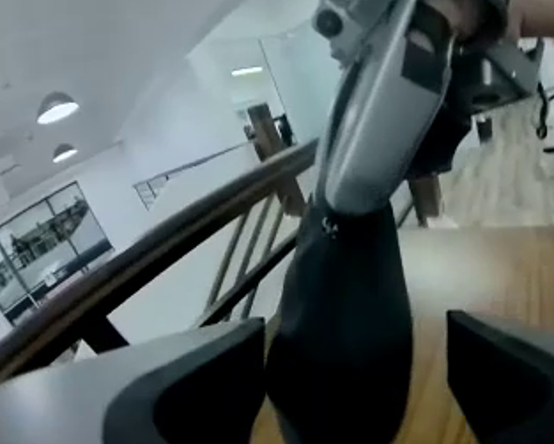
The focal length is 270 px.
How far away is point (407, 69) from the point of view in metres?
0.09

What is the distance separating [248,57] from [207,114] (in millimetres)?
1178

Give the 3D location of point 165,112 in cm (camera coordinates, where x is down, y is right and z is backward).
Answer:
(-163.5, -179.6, -400.6)

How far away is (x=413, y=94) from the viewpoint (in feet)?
0.30

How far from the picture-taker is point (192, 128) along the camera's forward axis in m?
3.75

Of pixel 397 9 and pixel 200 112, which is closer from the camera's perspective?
pixel 397 9

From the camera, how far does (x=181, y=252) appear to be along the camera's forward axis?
0.57 metres

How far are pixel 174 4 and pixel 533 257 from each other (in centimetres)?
334.4

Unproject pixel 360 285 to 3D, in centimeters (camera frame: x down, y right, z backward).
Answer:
(2.8, 3.5, -11.2)

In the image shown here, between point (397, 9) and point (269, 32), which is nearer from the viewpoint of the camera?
point (397, 9)

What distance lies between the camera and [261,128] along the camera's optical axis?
7.967 feet

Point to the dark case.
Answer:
[342, 338]

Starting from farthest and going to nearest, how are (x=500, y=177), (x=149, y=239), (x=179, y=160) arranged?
(x=179, y=160) → (x=500, y=177) → (x=149, y=239)

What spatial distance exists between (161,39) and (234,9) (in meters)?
1.22

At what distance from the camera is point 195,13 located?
2189 millimetres

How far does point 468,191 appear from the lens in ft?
6.35

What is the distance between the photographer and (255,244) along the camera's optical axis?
240.7cm

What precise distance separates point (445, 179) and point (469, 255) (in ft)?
7.62
